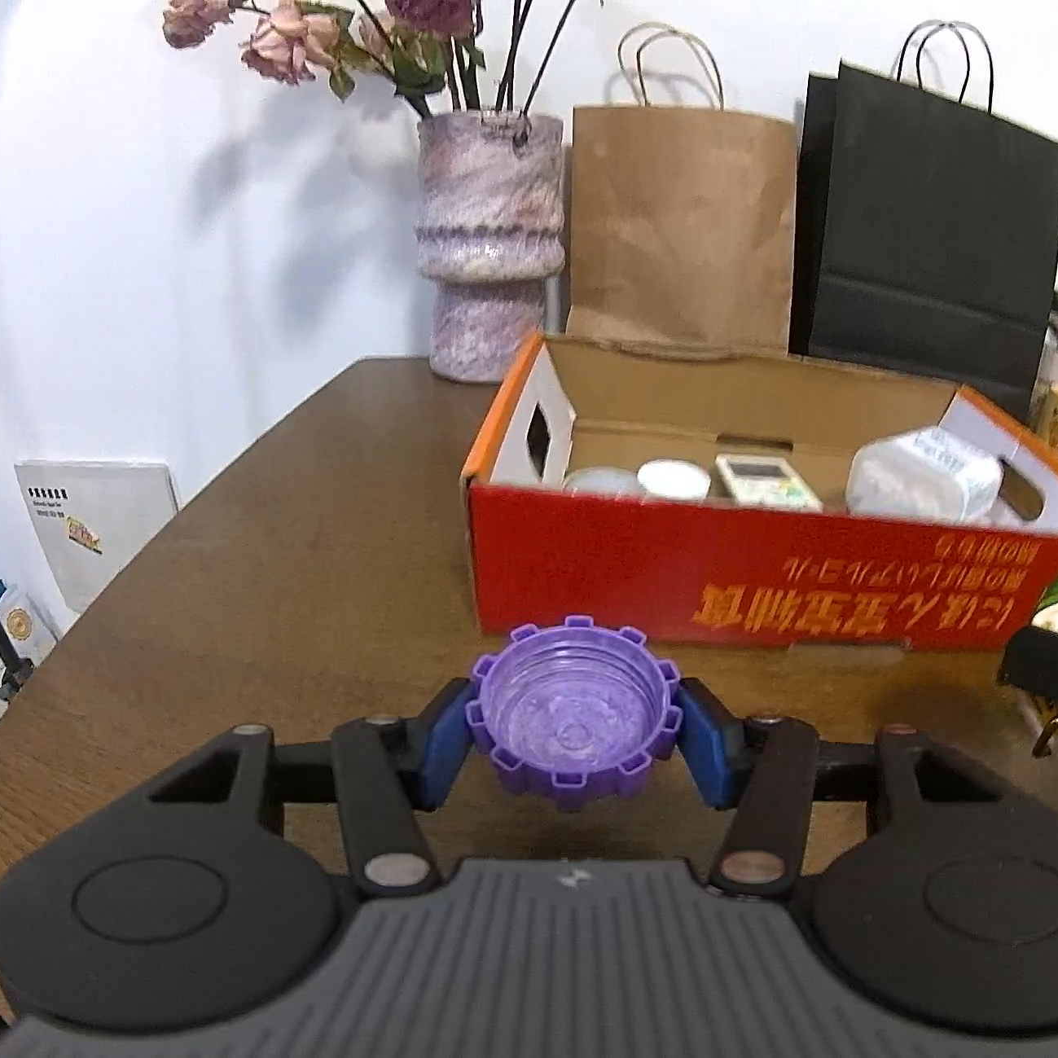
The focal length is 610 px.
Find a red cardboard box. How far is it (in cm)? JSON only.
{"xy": [785, 585], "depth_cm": 22.5}
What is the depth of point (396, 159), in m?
0.512
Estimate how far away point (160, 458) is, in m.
0.717
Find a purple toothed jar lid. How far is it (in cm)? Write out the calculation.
Position in the image: (573, 710)
Edges: (471, 731), (676, 693)
Size in the image = sqrt((676 - 471)^2 + (731 - 693)^2) = 208 px
Actual size ≈ 4.7 cm
Depth = focal length * actual size / size in the image = 610 * 4.7 / 208 = 13.8 cm
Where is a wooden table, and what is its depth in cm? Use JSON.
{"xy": [278, 593], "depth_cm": 26.4}
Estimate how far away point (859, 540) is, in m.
0.211
